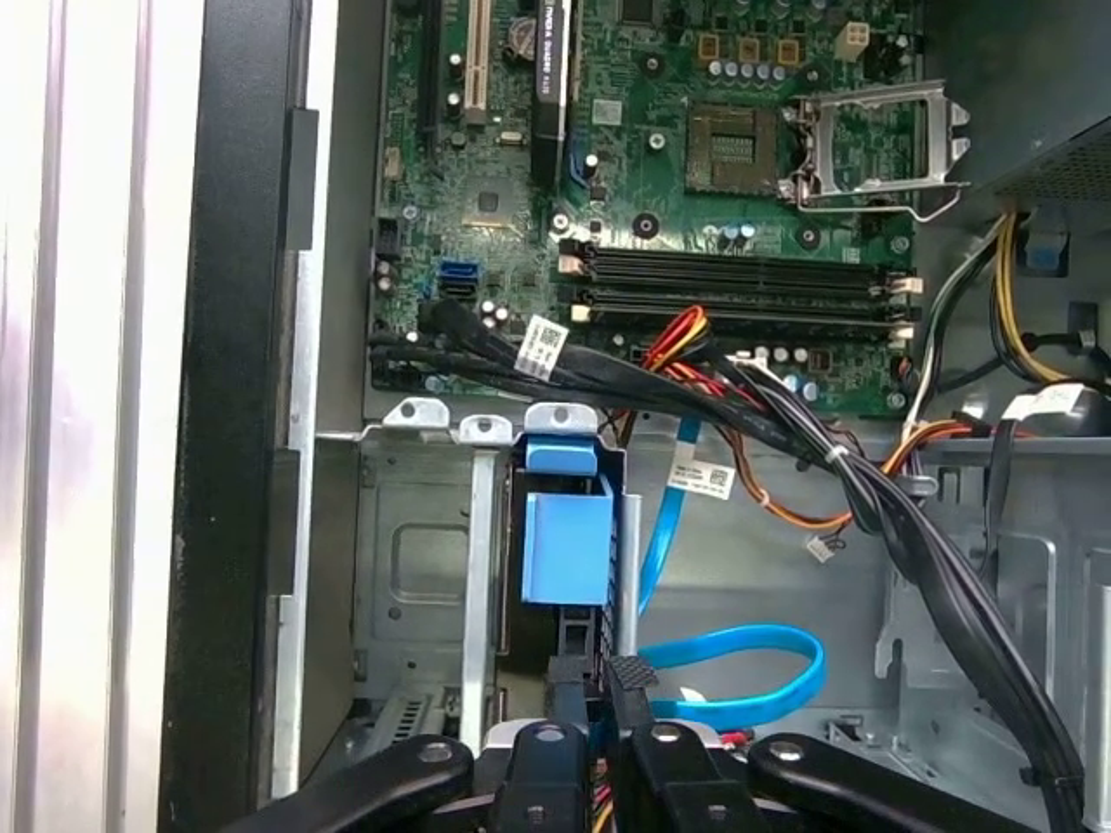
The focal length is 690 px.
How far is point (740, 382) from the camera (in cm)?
26.0
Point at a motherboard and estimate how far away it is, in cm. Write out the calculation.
Location: (596, 163)
Edges: (379, 201), (895, 208)
Apparent size = √((895 - 379)² + (208 - 201)²) = 516 px
True size ≈ 22.6 cm
Distance = focal length · true size / apparent size = 690 · 22.6 / 516 = 30.2 cm
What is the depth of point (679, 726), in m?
0.121
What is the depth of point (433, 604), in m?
0.313
